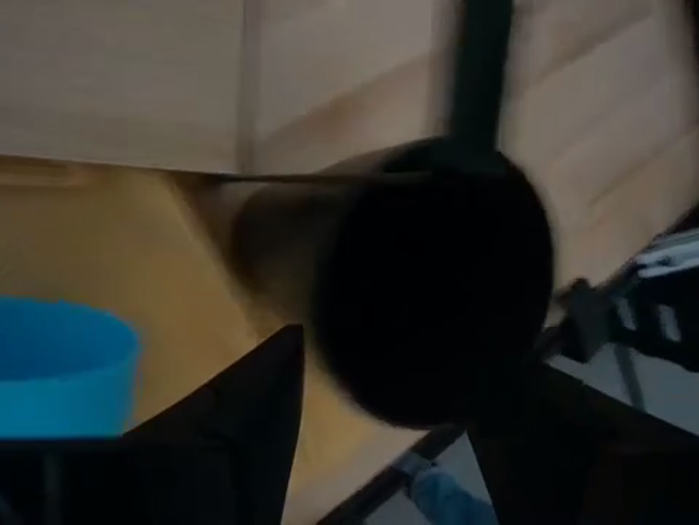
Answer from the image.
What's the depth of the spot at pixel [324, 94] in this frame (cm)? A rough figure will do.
It's roughly 23 centimetres from the lens.
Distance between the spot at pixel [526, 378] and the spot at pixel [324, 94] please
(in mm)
Approximately 192 millimetres.
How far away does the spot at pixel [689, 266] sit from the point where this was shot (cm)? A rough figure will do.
35 centimetres, roughly.
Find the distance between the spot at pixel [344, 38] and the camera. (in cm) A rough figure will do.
I'd say 23 centimetres.
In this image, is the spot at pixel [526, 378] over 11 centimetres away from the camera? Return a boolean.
False
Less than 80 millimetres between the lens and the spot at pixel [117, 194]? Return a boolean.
False
